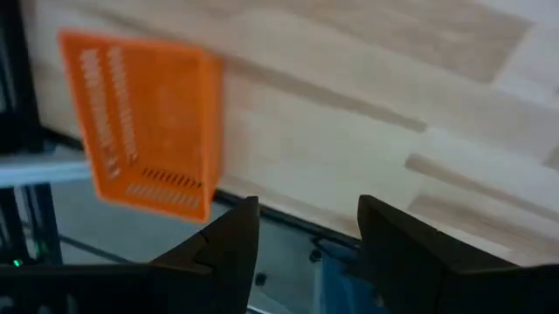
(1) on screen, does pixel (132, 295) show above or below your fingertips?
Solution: Below
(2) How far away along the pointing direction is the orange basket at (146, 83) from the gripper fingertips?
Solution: 17.7 cm
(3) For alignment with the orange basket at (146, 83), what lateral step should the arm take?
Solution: Left 13.9 cm
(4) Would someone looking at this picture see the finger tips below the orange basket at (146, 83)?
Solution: Yes
